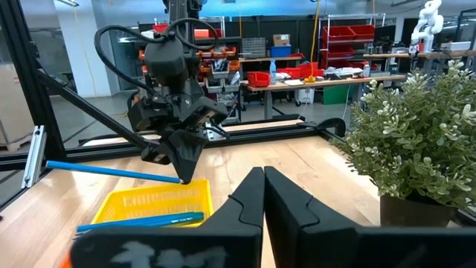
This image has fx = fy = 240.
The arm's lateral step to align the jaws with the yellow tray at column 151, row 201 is 0.149 m left.
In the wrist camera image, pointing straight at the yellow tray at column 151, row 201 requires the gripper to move down.
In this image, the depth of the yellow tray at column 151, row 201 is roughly 0.376 m.
